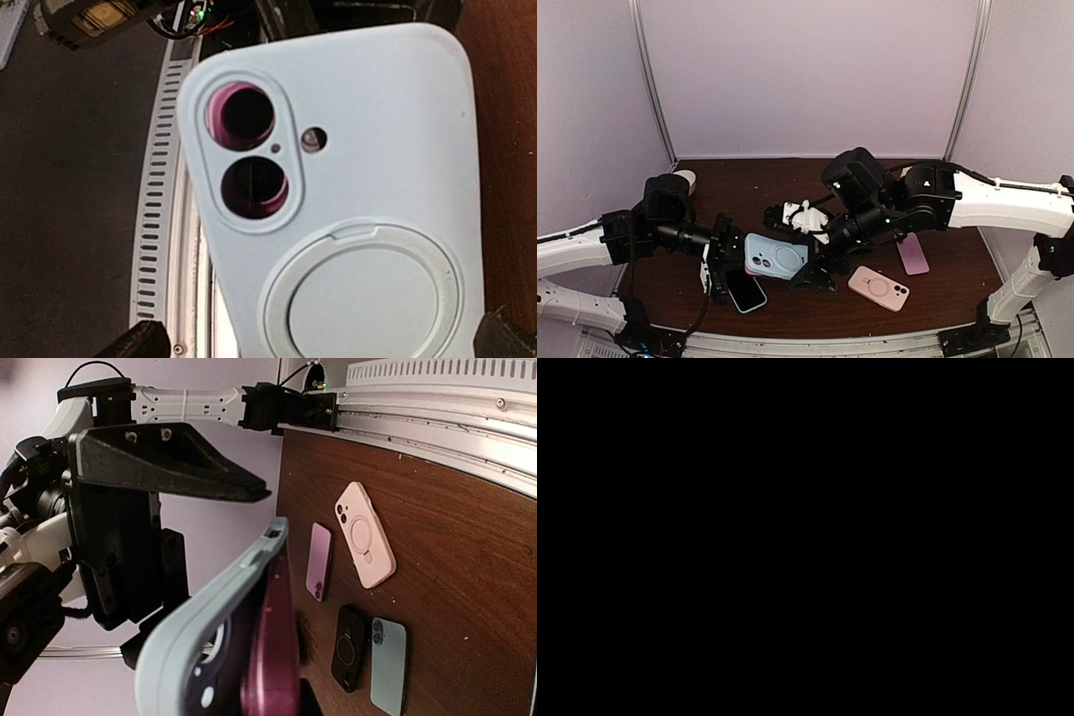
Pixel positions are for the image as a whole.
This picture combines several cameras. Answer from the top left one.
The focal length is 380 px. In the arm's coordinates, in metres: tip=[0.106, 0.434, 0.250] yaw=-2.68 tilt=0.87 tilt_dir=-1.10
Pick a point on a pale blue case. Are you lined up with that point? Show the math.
Pale blue case: at (366, 158)
Going straight down, the gripper lands at: (321, 344)
Gap right in the picture ≈ 0.012 m
Gap up in the picture ≈ 0.043 m
Picture right, in the arm's axes = (cos(yaw), sin(yaw)) = (cos(-2.68), sin(-2.68)) = (-0.895, -0.445)
Picture up, in the arm's axes = (-sin(yaw), cos(yaw)) = (0.445, -0.895)
Move = gap right · picture right + gap up · picture up = 0.012 · (-0.895, -0.445) + 0.043 · (0.445, -0.895) = (0.008, -0.044) m
Target = tip + move = (0.106, 0.434) + (0.008, -0.044) = (0.114, 0.390) m
Length of the move = √(0.008² + (-0.044)²) = 0.045 m
Lined up (within 0.02 m)? 0.045 ≥ 0.02, so no
